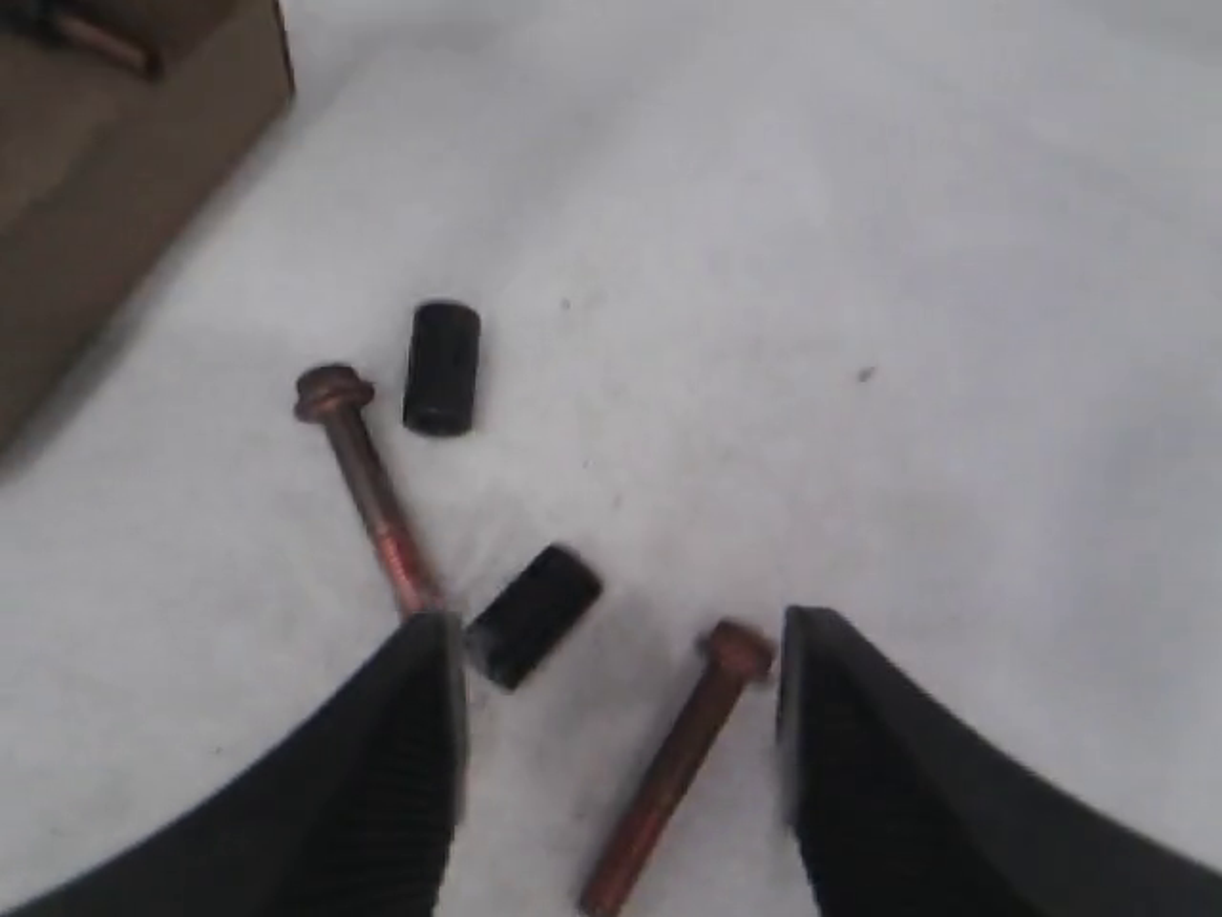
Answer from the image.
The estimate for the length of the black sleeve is 3.2 cm.
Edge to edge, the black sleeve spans 1.7 cm.
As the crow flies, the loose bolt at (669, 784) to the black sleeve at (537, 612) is 4.4 cm.
